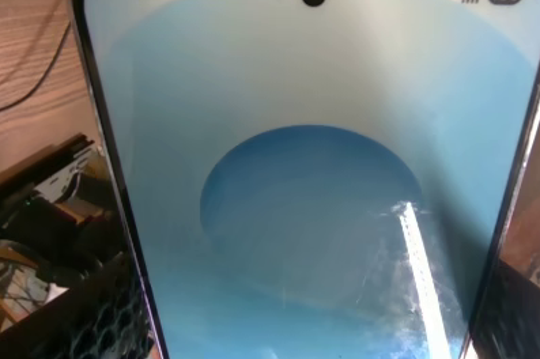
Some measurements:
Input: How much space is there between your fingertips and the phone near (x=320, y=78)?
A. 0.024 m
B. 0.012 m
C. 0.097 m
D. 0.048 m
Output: D
